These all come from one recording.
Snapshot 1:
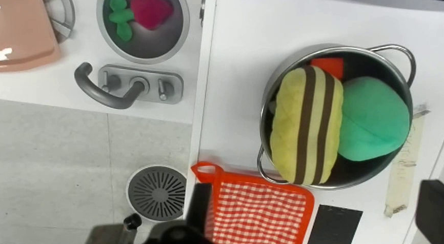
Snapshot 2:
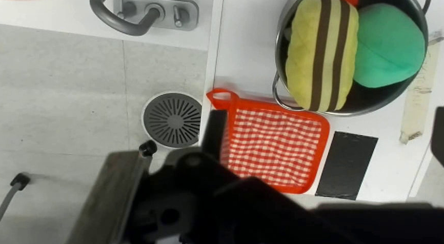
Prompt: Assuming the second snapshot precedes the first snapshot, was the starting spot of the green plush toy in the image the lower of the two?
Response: no

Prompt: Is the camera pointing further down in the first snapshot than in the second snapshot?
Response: no

